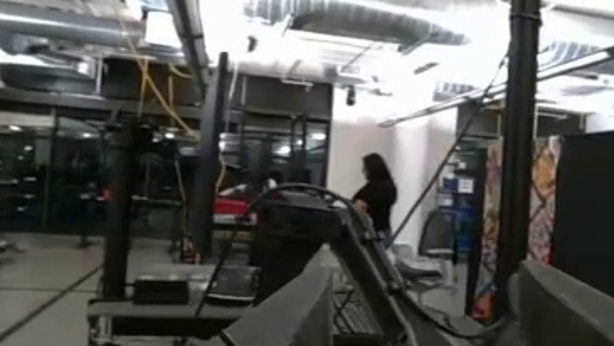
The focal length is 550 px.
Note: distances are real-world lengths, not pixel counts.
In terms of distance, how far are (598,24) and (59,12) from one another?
467.8 centimetres

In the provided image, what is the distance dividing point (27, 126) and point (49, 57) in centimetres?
73.6

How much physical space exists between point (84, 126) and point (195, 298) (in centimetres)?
518.9

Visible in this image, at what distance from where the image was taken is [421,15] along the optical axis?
4284 mm

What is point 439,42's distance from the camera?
4.531 meters

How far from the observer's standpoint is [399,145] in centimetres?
592.3

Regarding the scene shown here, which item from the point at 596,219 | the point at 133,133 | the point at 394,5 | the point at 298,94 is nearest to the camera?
the point at 133,133

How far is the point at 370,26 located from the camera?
4.453 metres

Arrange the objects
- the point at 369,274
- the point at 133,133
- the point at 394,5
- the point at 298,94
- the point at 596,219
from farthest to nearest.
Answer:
the point at 298,94
the point at 394,5
the point at 596,219
the point at 133,133
the point at 369,274

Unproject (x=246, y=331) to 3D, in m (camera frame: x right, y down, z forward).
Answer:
(-0.008, 0.022, 0.075)

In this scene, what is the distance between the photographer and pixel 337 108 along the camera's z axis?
583.0 centimetres

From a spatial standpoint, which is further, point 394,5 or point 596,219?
point 394,5

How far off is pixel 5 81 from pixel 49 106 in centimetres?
47.0

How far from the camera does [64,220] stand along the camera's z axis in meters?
5.896

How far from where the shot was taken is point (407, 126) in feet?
19.484

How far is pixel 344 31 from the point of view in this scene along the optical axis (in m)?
4.588

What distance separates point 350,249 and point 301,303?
1.633ft

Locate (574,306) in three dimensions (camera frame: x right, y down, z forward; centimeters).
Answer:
(4.0, 2.0, 7.7)

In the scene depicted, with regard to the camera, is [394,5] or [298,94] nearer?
[394,5]

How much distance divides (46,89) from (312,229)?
5.978 meters

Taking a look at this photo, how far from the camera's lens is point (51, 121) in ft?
19.361

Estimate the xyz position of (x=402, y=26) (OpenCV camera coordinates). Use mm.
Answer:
(788, -1196, 4390)

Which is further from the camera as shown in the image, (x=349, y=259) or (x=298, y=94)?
(x=298, y=94)
